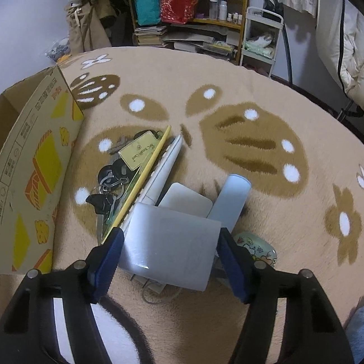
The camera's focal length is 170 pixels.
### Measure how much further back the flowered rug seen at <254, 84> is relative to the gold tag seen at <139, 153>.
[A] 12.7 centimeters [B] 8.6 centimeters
B

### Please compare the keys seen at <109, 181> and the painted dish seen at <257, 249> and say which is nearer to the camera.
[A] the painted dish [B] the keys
A

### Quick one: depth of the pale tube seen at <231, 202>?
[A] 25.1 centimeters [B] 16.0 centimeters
B

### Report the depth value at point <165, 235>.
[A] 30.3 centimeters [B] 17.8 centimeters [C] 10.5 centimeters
C

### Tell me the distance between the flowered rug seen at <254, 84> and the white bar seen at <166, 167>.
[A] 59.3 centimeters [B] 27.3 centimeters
B

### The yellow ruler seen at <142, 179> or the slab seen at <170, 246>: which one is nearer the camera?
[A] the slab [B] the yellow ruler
A

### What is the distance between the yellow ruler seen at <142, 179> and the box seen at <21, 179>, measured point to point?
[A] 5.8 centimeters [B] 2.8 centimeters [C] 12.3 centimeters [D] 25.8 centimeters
C

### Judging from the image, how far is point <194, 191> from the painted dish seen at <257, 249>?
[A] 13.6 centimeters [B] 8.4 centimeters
B

